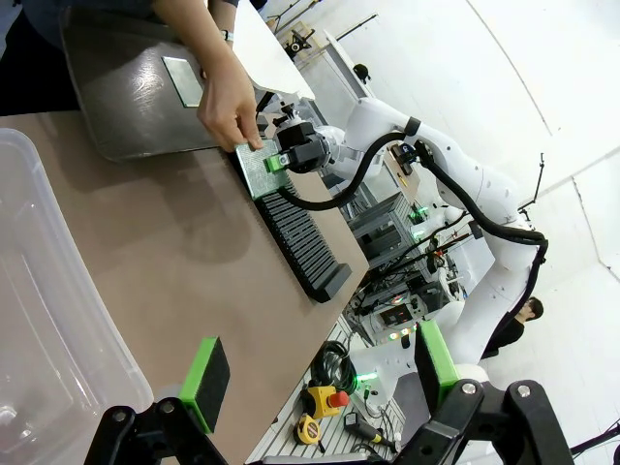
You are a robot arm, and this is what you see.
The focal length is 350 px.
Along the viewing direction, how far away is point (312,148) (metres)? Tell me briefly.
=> About 0.61 m.
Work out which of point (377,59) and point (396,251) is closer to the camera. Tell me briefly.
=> Going with point (396,251).
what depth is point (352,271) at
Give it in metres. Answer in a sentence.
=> It's about 1.01 m away.
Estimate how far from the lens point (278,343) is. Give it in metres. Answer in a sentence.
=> The depth is 0.63 m.
